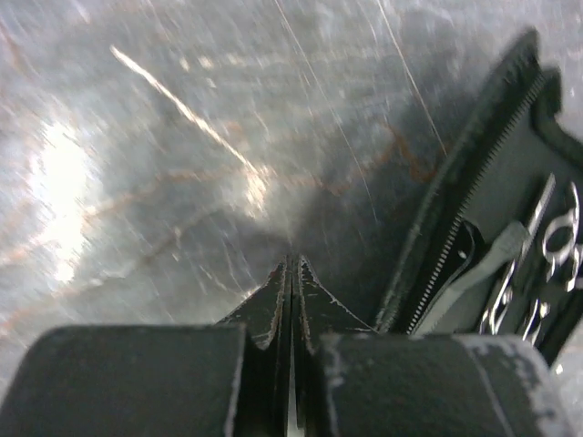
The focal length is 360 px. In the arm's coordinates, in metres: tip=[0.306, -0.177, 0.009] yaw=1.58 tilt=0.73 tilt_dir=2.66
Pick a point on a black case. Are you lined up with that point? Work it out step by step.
Black case: at (503, 129)
Going straight down, the gripper lands at: (289, 261)
Offset right in the image ~ 0.088 m
Offset up in the image ~ 0.054 m
Image right, in the arm's axes = (cos(yaw), sin(yaw)) = (cos(1.58), sin(1.58)) = (-0.009, 1.000)
Image up, in the arm's axes = (-sin(yaw), cos(yaw)) = (-1.000, -0.009)
Move = offset right * image right + offset up * image up = 0.088 * (-0.009, 1.000) + 0.054 * (-1.000, -0.009) = (-0.055, 0.088) m
Target = tip + move = (0.306, -0.177) + (-0.055, 0.088) = (0.251, -0.089) m
Length of the move = sqrt((-0.055)**2 + 0.088**2) = 0.104 m
Lined up (within 0.02 m)? 0.104 >= 0.02, so no
